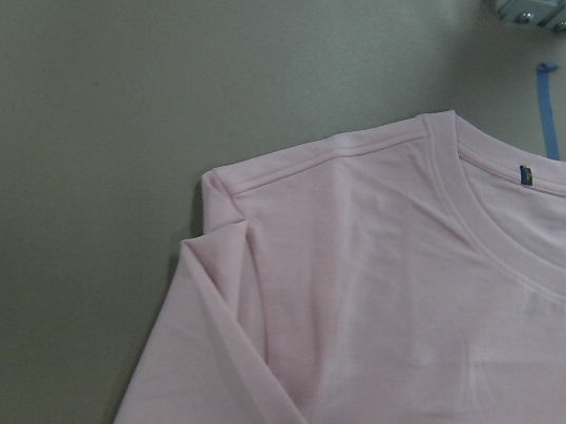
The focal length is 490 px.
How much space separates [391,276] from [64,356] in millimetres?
160

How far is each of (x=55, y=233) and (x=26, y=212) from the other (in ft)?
0.051

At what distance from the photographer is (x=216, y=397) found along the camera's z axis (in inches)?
8.50

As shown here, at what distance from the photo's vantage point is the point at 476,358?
25.3cm

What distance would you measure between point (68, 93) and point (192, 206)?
8.2 cm

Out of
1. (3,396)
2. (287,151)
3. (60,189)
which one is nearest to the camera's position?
(3,396)

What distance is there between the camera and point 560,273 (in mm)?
283

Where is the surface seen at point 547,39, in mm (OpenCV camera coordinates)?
(186, -121, 339)

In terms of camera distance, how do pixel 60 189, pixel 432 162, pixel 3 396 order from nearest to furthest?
pixel 3 396 < pixel 60 189 < pixel 432 162

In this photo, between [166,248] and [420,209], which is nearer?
[166,248]

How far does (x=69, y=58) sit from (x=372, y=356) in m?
0.212

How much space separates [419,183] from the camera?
0.279 m

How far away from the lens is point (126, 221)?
9.13 inches

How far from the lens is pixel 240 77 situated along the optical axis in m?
0.270

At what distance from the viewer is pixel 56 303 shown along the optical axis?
0.214 m

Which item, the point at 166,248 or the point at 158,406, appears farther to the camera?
the point at 166,248

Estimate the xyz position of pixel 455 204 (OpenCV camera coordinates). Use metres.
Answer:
(0.100, -0.005, 0.280)

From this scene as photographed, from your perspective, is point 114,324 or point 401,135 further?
point 401,135

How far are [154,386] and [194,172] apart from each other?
0.337 ft

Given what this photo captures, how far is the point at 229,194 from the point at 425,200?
0.112 meters

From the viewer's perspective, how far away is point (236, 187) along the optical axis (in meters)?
0.249

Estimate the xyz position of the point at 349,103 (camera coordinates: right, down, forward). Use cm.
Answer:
(3.8, -6.3, 28.3)

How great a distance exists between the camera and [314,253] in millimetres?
250
